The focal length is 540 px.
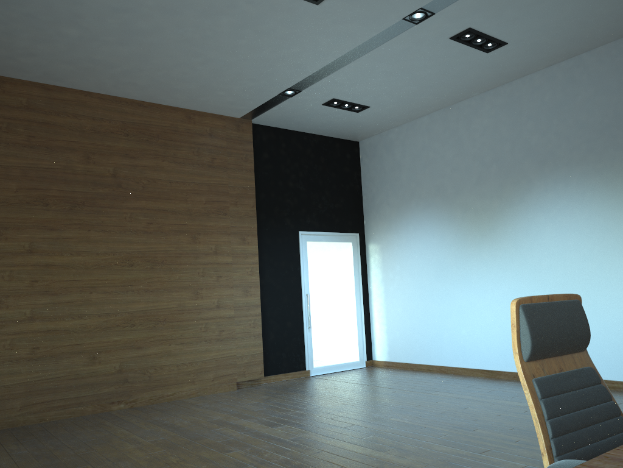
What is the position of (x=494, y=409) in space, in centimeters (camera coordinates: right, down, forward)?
(175, 144, 514)

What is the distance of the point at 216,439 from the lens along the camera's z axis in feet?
15.1

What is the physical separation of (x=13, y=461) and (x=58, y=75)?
3951mm

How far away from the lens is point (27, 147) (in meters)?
5.89

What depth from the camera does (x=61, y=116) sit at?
20.1ft

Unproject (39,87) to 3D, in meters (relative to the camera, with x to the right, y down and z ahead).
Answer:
(-3.03, -1.91, 6.01)

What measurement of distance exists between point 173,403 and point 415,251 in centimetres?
401

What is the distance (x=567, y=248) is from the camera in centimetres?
618

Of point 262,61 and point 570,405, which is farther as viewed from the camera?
point 262,61

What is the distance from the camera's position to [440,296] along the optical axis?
7654 mm

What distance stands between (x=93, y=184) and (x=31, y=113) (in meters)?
0.98

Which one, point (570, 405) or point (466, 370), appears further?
point (466, 370)

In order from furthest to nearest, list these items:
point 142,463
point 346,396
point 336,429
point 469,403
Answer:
point 346,396, point 469,403, point 336,429, point 142,463

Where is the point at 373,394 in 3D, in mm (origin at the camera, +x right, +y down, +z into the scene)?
(725, 1574, 6265)

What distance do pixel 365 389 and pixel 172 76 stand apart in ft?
14.1

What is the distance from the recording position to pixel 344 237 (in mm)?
8641

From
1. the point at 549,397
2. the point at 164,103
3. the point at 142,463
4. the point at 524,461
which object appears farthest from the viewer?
the point at 164,103

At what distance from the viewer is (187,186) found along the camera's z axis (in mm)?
6980

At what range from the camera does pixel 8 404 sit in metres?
5.55

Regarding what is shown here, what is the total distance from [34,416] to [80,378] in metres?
0.57

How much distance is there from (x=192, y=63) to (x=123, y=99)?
1.33 metres

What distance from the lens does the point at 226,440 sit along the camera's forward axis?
4555mm

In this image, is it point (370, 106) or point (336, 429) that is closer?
point (336, 429)
